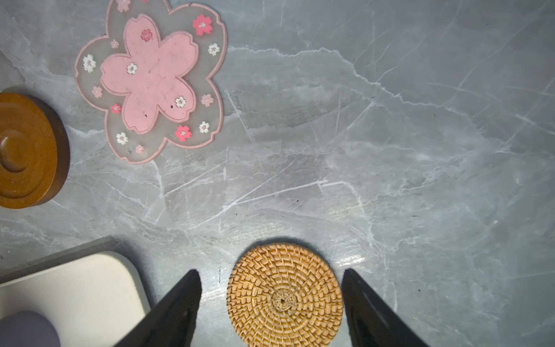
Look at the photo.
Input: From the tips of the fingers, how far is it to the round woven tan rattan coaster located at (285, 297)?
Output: 10 centimeters
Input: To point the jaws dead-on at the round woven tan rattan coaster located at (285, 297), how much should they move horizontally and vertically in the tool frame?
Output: 2 centimeters right / 9 centimeters down
